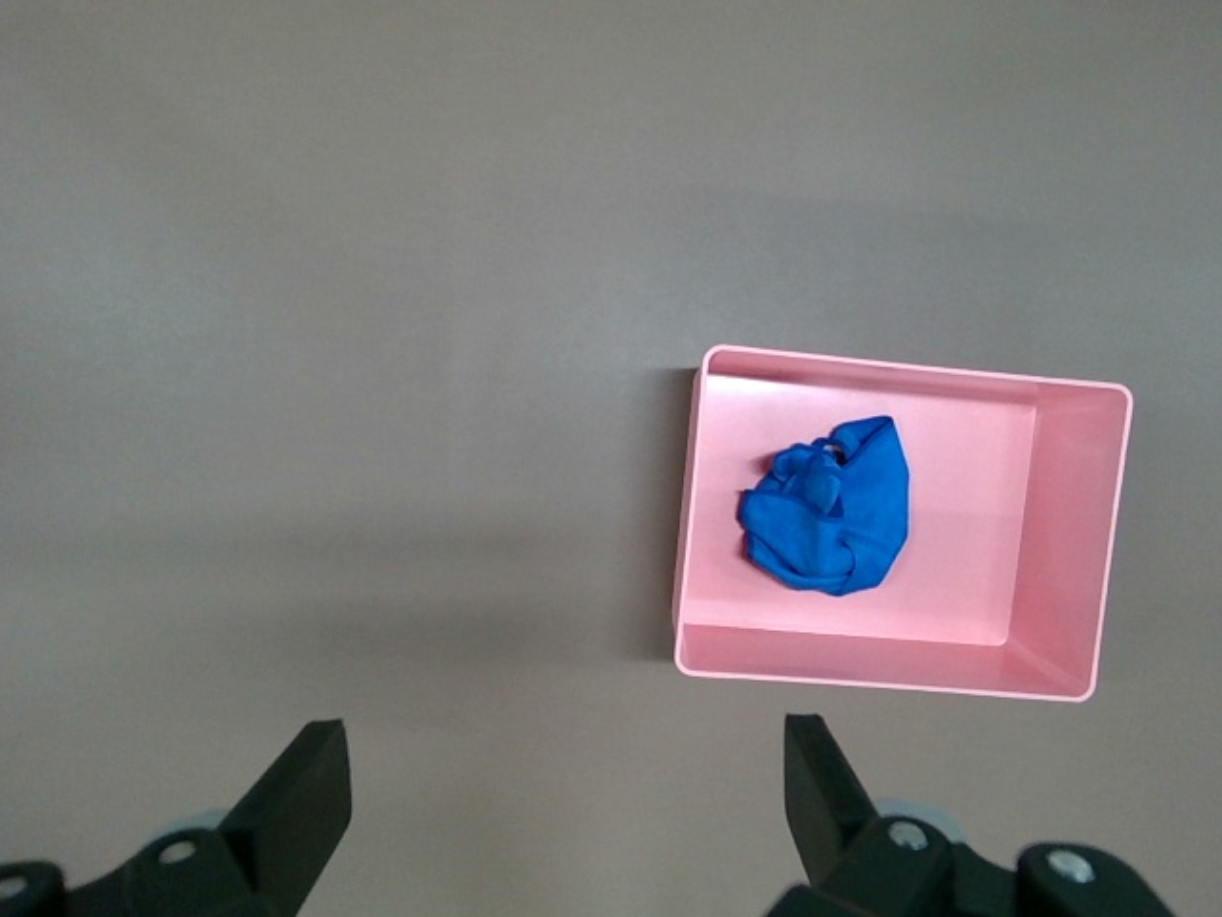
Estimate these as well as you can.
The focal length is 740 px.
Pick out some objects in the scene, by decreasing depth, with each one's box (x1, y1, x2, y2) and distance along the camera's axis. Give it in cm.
pink plastic bin: [674, 346, 1132, 701], 65.2 cm
blue cloth: [739, 416, 909, 596], 59.5 cm

